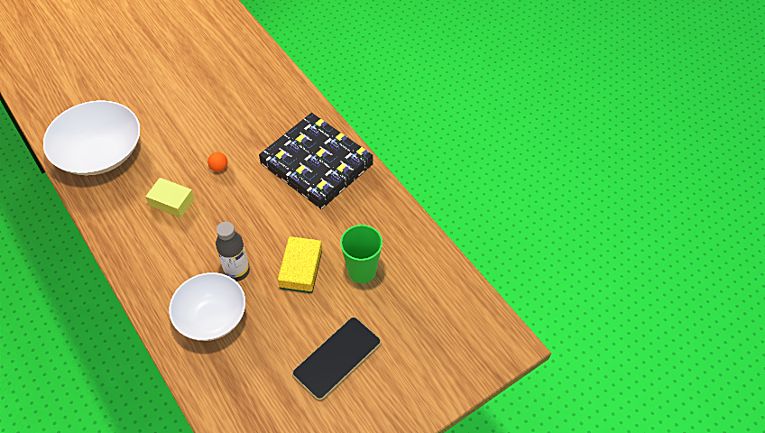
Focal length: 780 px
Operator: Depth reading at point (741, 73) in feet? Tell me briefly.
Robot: 9.5 ft, roughly.
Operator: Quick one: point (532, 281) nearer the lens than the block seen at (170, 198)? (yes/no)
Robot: No
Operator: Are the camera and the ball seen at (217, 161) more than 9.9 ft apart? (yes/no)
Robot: No
